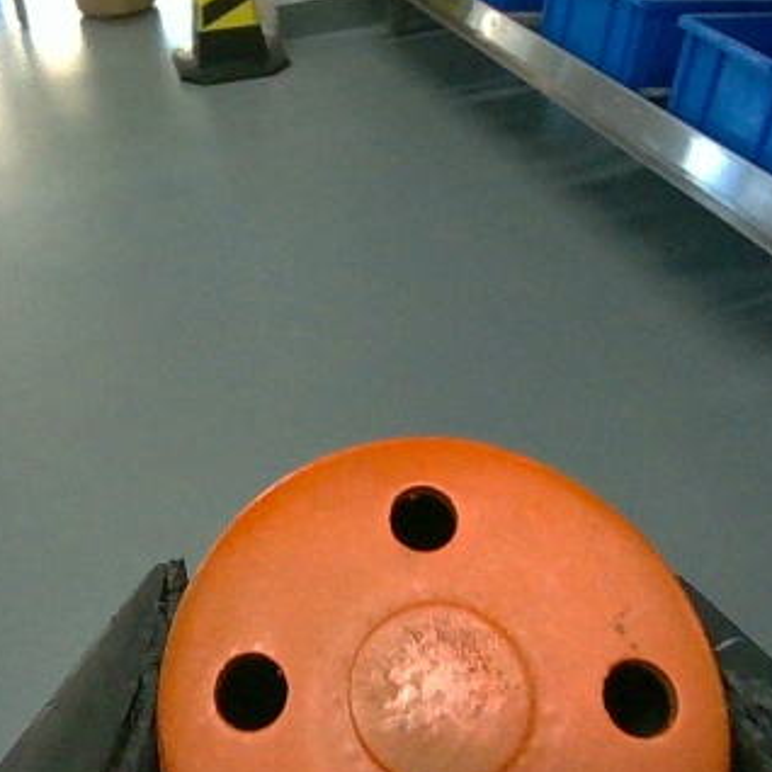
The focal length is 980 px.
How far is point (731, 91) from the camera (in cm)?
159.0
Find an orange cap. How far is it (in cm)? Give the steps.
Pixel: (440, 678)
Opposite edges: (163, 661), (712, 661)
Apparent span = 712 − 163 = 549 px
True span ≈ 4.1 cm
Depth = focal length × true span / apparent span = 980 × 4.1 / 549 = 7.3 cm
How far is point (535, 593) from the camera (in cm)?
7.3
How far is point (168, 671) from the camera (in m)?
0.074
